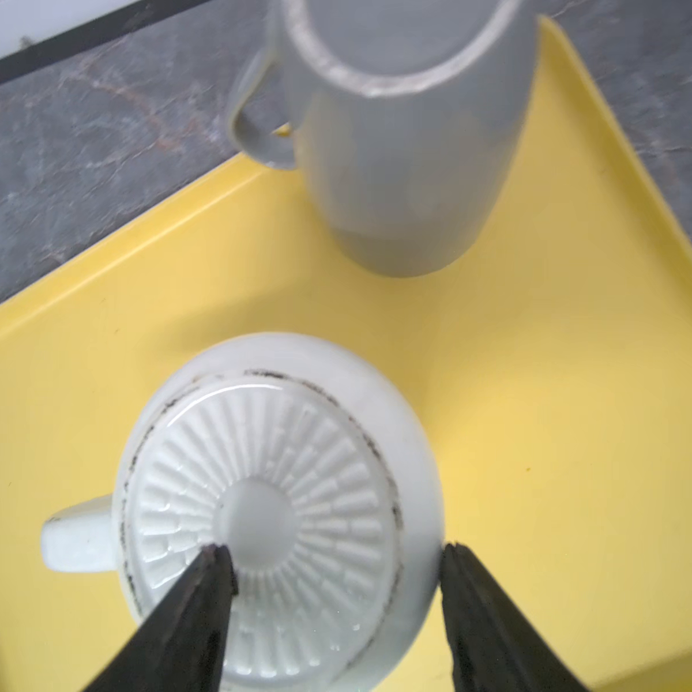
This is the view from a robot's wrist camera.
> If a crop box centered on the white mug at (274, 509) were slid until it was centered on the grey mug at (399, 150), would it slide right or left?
right
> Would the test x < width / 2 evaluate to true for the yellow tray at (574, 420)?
no
